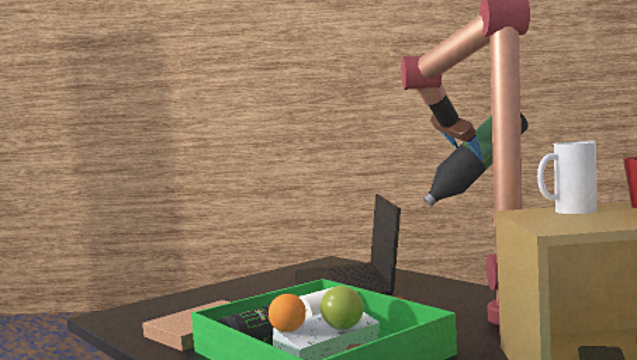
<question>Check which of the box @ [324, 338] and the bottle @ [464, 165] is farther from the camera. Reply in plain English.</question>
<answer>That's the bottle.</answer>
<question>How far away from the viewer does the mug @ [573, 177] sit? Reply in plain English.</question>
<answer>Close to 95.6 cm.</answer>
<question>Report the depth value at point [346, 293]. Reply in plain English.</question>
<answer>Depth: 111.0 cm.</answer>
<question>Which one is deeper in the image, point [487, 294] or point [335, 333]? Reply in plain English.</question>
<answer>Point [487, 294] is further away.</answer>
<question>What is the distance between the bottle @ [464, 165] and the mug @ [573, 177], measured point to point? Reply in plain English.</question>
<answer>approx 48.1 cm</answer>
